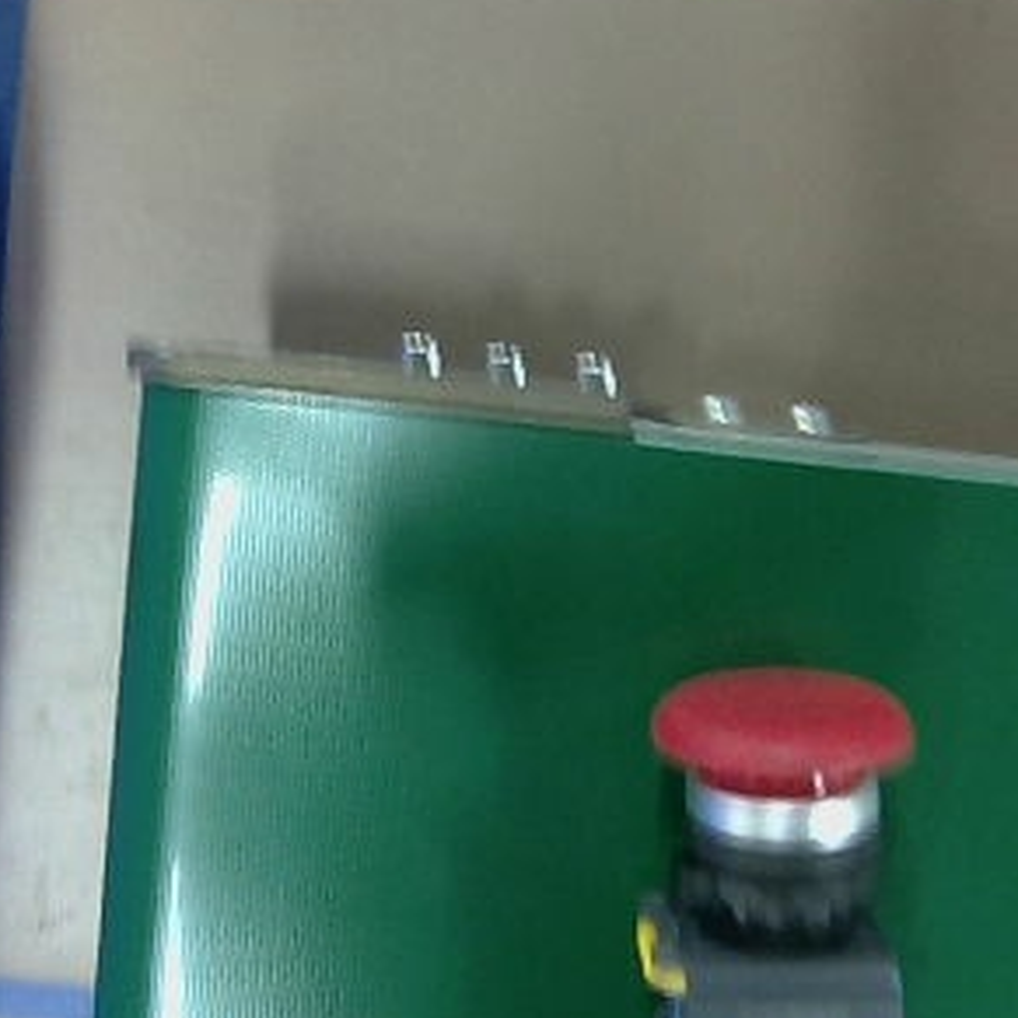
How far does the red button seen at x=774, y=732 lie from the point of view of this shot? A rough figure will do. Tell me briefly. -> Somewhere near 26 cm.
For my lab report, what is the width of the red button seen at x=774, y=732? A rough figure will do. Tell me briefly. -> The red button seen at x=774, y=732: about 2 cm.
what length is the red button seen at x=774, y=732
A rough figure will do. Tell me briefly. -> It's 4 cm long.
